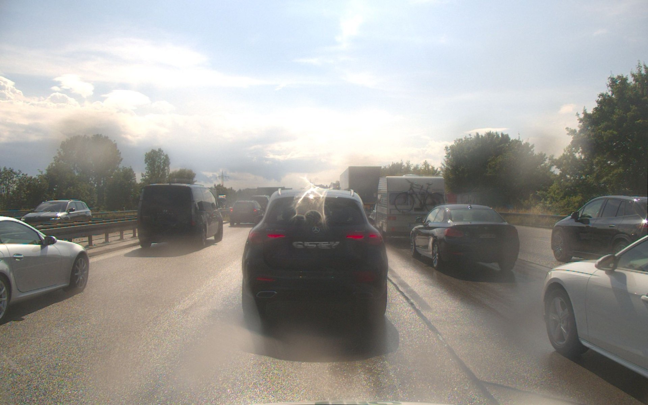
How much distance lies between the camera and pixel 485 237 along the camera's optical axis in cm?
1142

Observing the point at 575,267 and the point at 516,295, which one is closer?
the point at 575,267

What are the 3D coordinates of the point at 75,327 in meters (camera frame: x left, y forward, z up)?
(3.03, 6.50, -1.46)

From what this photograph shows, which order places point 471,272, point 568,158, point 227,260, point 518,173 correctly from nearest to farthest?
point 471,272 < point 227,260 < point 568,158 < point 518,173

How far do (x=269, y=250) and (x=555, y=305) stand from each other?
3206 millimetres

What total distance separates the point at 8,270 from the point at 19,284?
33 cm

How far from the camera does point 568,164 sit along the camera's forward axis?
40.4 m

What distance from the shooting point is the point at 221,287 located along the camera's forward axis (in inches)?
376

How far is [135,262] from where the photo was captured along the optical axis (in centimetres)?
1317

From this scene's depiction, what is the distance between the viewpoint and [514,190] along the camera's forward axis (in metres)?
53.2

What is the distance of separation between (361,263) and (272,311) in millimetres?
1171

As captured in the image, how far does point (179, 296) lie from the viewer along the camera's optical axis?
27.9 ft

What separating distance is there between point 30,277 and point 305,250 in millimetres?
3833

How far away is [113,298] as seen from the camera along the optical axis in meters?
8.42

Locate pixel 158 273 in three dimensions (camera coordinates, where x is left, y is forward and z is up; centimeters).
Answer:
(353, 1126, -147)

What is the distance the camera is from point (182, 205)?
53.8 ft

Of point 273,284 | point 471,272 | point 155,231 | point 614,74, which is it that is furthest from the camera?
point 614,74

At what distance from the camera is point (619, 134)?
3038 cm

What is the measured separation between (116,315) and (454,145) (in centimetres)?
5887

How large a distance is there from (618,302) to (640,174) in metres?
31.1

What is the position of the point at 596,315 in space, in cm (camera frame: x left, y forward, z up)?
(-246, 501, -102)

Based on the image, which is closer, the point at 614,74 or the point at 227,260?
the point at 227,260

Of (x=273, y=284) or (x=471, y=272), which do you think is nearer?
(x=273, y=284)
